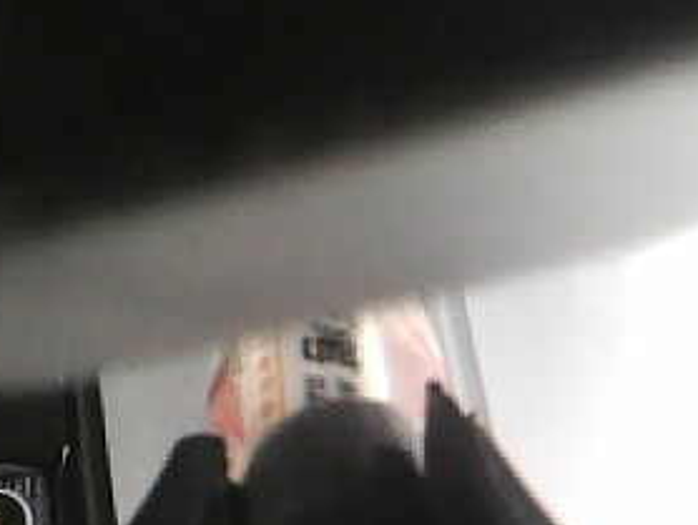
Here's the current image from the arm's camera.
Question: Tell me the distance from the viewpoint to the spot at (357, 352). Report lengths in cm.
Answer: 13.2 centimetres

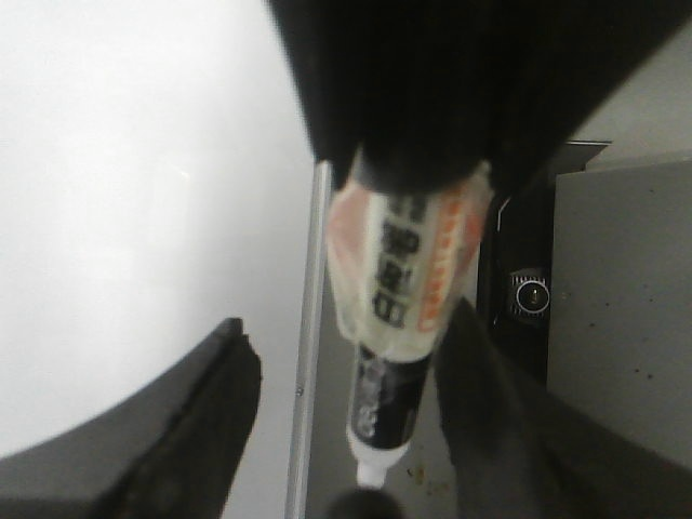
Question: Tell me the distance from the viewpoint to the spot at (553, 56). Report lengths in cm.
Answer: 5.3 centimetres

